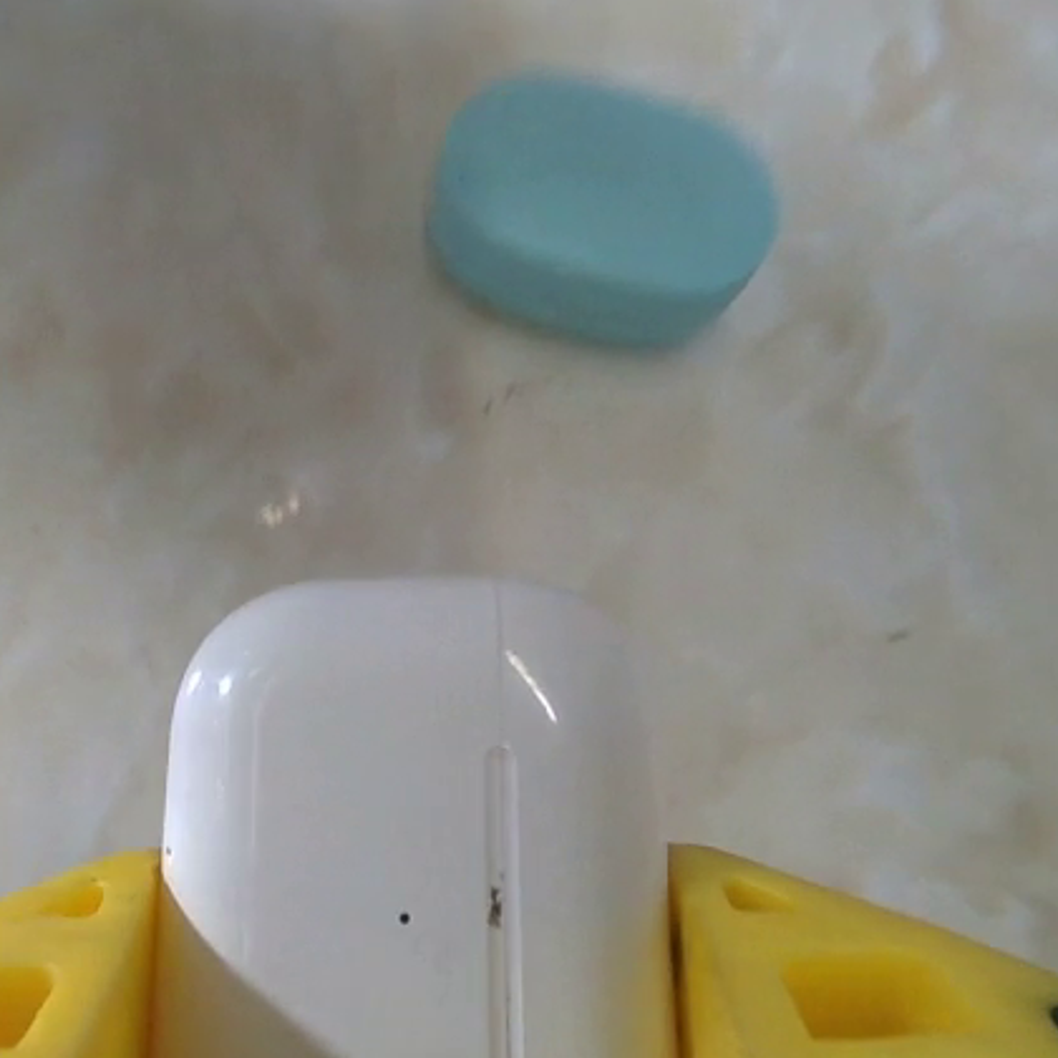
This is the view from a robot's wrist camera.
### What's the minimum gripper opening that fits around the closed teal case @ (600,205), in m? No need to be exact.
0.06

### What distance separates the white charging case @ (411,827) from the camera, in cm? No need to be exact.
8

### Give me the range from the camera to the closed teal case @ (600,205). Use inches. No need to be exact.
7

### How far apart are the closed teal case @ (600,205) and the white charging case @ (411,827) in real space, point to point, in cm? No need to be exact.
12

